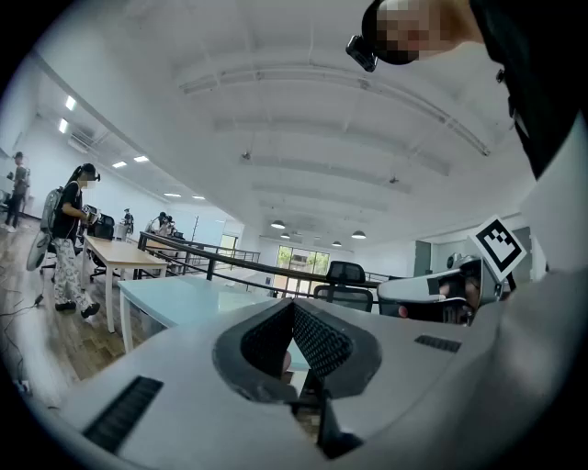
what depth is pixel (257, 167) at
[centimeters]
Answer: 426.2
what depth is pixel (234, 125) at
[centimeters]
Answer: 248.9
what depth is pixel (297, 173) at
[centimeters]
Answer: 430.9
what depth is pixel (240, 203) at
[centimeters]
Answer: 497.7
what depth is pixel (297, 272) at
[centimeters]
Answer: 145.6
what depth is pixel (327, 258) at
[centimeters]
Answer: 671.3
